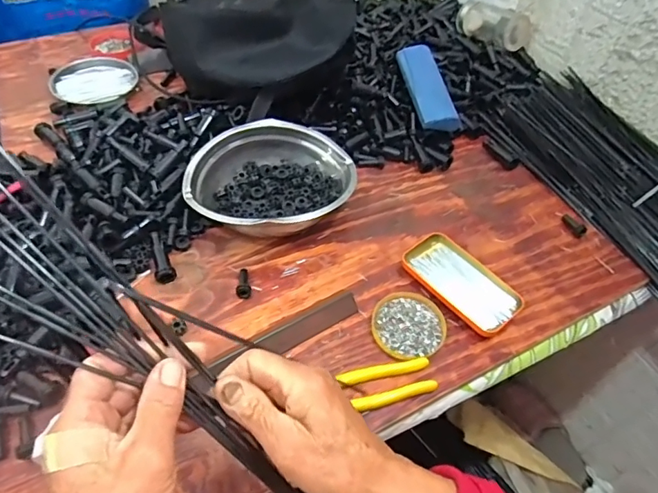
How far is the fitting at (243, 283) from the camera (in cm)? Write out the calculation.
Opposite edges: (244, 268), (243, 299)
Actual size ≈ 3.7 cm
Size in the image = sqrt((244 - 243)^2 + (299 - 268)^2) = 31 px
Focal length ≈ 490 px
Distance from the camera = focal length * actual size / size in the image = 490 * 3.7 / 31 = 58.5 cm
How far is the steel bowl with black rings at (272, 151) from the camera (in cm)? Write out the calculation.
Opposite edges: (182, 180), (357, 180)
Actual size ≈ 23.4 cm
Size in the image = 357 - 182 = 175 px
Distance from the camera = focal length * actual size / size in the image = 490 * 23.4 / 175 = 65.5 cm
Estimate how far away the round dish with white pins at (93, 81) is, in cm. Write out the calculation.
Opposite edges: (48, 86), (138, 74)
Actual size ≈ 15.4 cm
Size in the image = sqrt((138 - 48)^2 + (86 - 74)^2) = 91 px
Distance from the camera = focal length * actual size / size in the image = 490 * 15.4 / 91 = 82.9 cm
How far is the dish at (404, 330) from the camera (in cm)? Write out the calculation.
Opposite edges: (370, 325), (446, 325)
Actual size ≈ 8.7 cm
Size in the image = 446 - 370 = 76 px
Distance from the camera = focal length * actual size / size in the image = 490 * 8.7 / 76 = 56.1 cm
